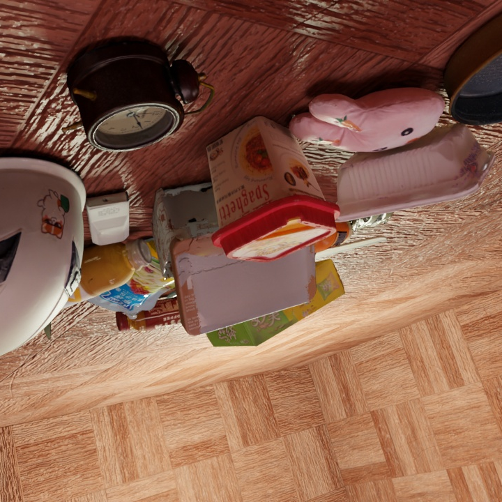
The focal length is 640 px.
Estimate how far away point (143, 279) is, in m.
0.952
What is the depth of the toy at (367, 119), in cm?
67.0
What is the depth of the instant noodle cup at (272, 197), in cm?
67.5
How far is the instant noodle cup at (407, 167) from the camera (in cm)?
74.2
